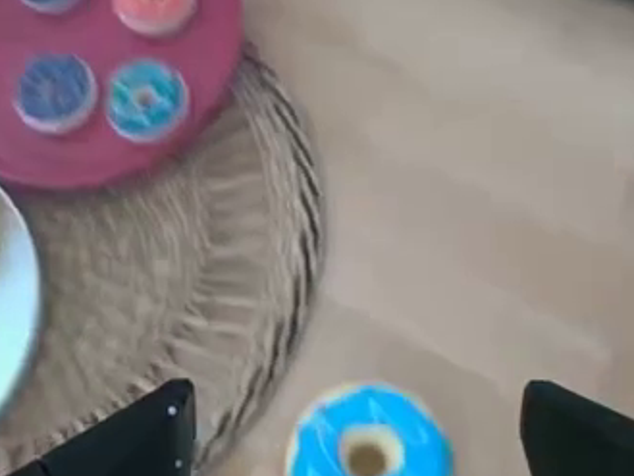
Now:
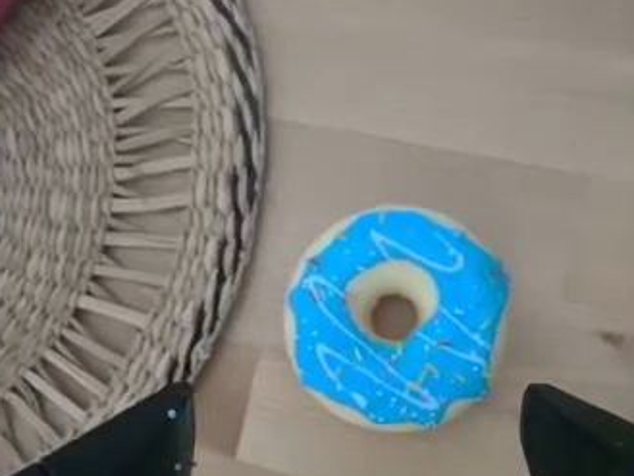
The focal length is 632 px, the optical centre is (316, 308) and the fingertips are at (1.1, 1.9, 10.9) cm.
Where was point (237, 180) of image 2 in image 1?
[282, 328]
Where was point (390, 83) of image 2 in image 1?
[409, 296]
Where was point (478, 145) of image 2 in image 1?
[458, 358]
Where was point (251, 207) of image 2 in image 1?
[287, 351]
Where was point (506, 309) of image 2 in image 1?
out of view
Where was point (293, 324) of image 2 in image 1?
[295, 448]
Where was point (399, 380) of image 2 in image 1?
out of view
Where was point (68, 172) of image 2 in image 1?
[159, 283]
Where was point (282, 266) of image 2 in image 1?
[297, 402]
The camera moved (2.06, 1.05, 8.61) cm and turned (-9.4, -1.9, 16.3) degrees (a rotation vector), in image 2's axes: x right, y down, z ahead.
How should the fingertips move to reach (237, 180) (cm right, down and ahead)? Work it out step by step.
Match in image 1: (282, 328)
Lens distortion: small
Without the rotation = (282, 328) rotated by (9.4, 1.9, -16.3) degrees = (295, 231)
Parallax in x = 295 - 237 = 58 px
Pixels from centre = 295 - 316 = -21 px
Depth = (focal length · move right - pixels from centre · move ahead) / parallax = (632 · 2.06 - (-21) · 8.61) / 58 = (1301.92 - (-180.81)) / 58 = 1482.73 / 58 = 25.6 cm
Right of the camera = (x - centre x) · depth / focal length = (237 - 316) · 25.6 / 632 = -3.2 cm
Down from the camera = (y - centre y) · depth / focal length = (180 - 308) · 25.6 / 632 = -5.2 cm
Offset = (right, down, depth) - fingertips = (-3.2, -5.2, 25.6) - (1.1, 1.9, 10.9) = (-4.3, -7.1, 14.7) cm
Would the fingertips close on that exact spot? no
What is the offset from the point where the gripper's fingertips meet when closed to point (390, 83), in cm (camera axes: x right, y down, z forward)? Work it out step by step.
Match in image 1: (409, 296)
Lens distortion: small
Without the rotation = (409, 296) rotated by (9.4, 1.9, -16.3) degrees = (410, 162)
Parallax in y = 162 - 83 = 79 px
Pixels from centre = 162 - 308 = -146 px
Depth = (focal length · move down - pixels from centre · move ahead) / parallax = (632 · 1.05 - (-146) · 8.61) / 79 = (663.6 - (-1257.06)) / 79 = 1920.66 / 79 = 24.3 cm
Right of the camera = (x - centre x) · depth / focal length = (390 - 316) · 24.3 / 632 = 2.8 cm
Down from the camera = (y - centre y) · depth / focal length = (83 - 308) · 24.3 / 632 = -8.7 cm
Offset = (right, down, depth) - fingertips = (2.8, -8.7, 24.3) - (1.1, 1.9, 10.9) = (1.7, -10.6, 13.4) cm
Would the fingertips close on that exact spot? no
